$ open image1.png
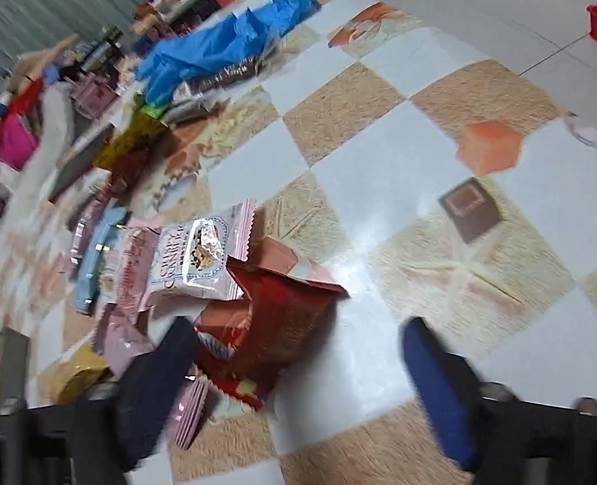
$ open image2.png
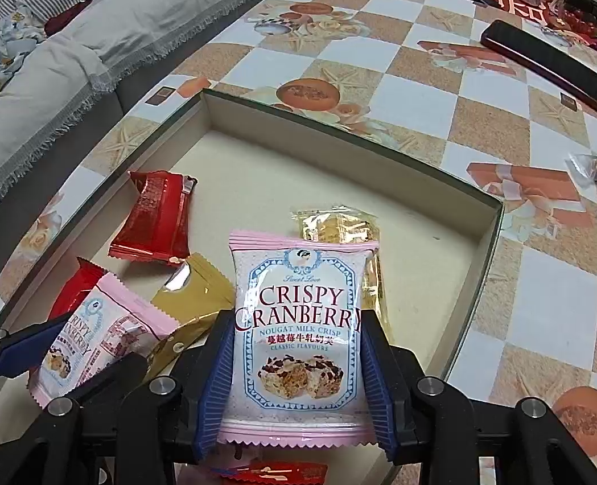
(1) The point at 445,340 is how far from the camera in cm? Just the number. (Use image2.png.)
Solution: 14.8
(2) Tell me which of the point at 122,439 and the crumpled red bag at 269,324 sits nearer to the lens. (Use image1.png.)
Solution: point at 122,439
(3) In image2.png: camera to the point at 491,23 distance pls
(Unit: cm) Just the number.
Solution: 31.6
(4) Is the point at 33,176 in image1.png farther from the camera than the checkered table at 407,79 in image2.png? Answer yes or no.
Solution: Yes.
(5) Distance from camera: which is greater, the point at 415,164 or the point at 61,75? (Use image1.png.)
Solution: point at 61,75
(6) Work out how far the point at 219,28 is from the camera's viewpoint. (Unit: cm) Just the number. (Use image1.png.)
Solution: 29.5
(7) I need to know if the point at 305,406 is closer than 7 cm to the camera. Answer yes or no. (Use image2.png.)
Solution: No.
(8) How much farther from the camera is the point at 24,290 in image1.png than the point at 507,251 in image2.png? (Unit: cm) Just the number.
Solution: 19.2
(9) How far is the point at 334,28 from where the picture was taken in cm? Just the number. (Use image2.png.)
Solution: 31.4
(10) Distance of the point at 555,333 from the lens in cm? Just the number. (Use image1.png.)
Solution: 9.2
